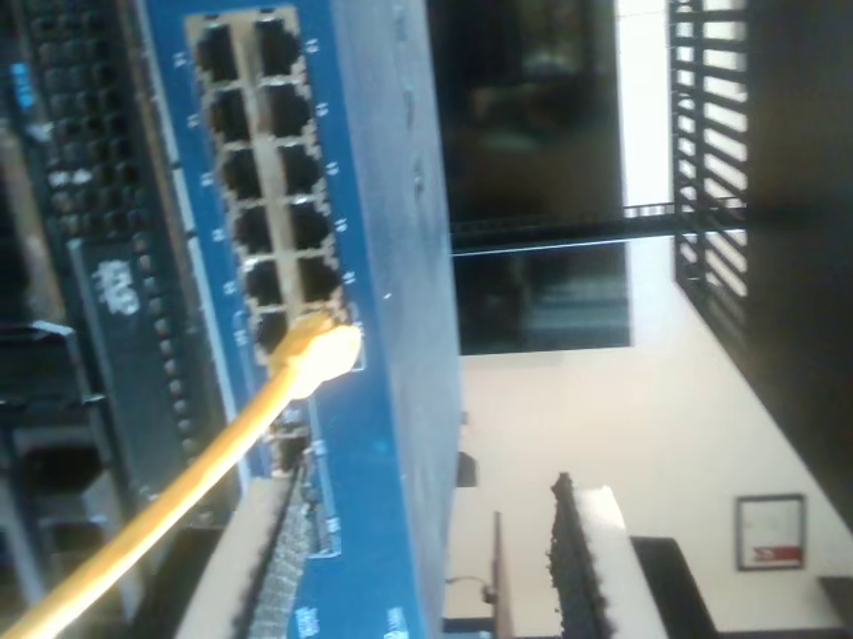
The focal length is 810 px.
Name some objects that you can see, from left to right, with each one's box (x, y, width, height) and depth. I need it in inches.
blue network switch: [140, 0, 321, 639], 7.6 in
framed picture: [736, 494, 70, 77], 179.6 in

